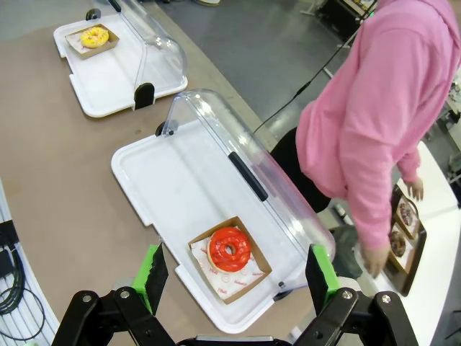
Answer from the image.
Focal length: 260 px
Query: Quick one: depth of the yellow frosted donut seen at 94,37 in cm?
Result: Depth: 64.4 centimeters.
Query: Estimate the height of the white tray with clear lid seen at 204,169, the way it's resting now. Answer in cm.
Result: Its top is 20.3 centimeters up.
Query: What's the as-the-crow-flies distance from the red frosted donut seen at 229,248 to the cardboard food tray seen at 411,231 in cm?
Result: 81.1 centimeters or so.
